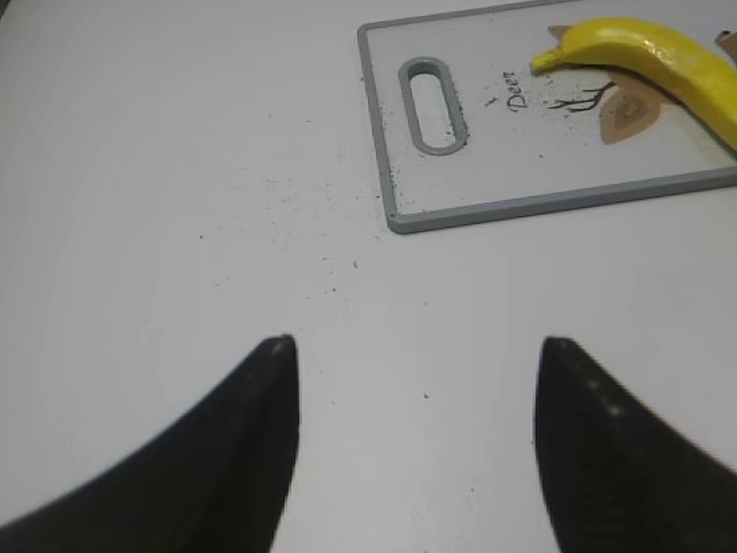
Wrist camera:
Input: What's the distance from the claw tips to the banana?
Output: 41.6 cm
